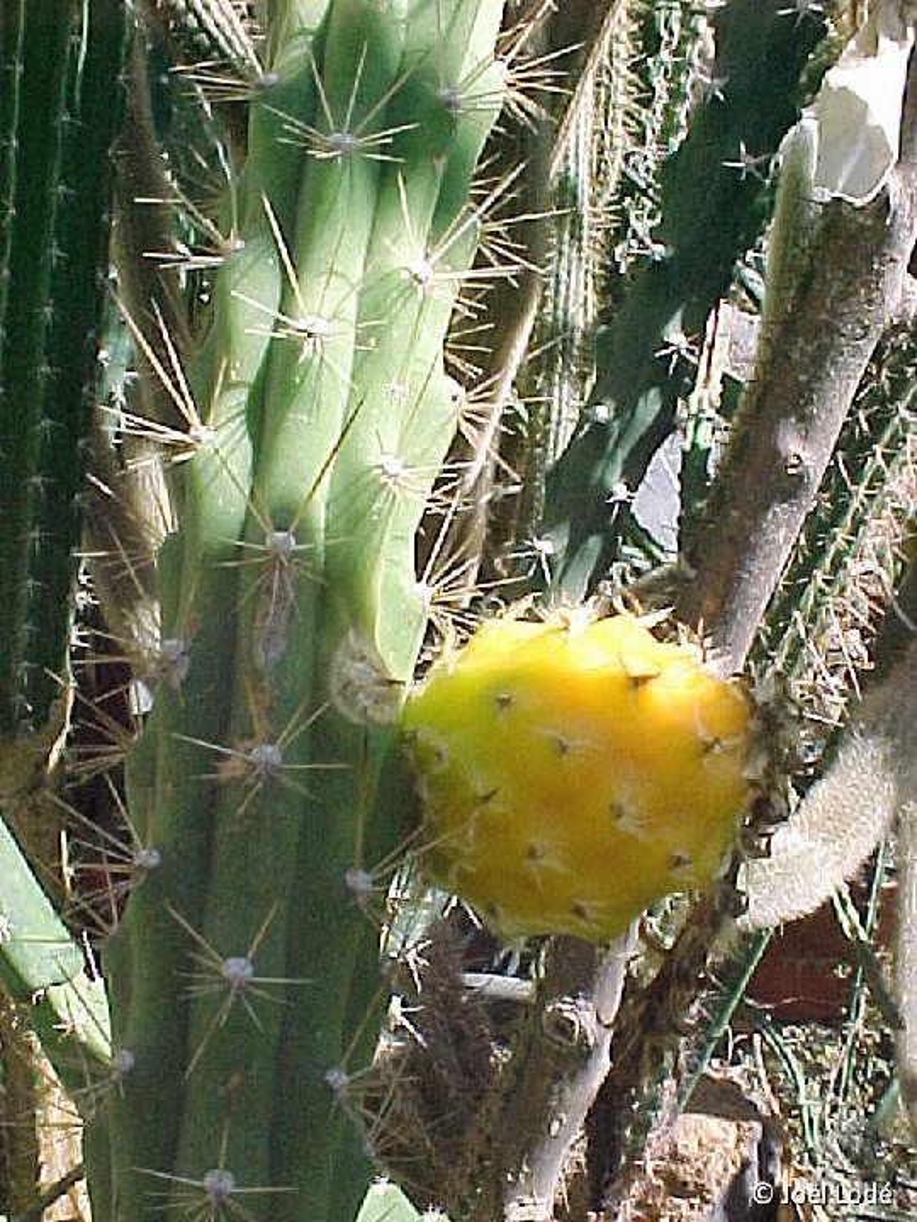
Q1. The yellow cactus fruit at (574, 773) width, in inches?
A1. 2.2 inches.

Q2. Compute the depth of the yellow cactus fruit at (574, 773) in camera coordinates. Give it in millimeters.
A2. 437 millimeters.

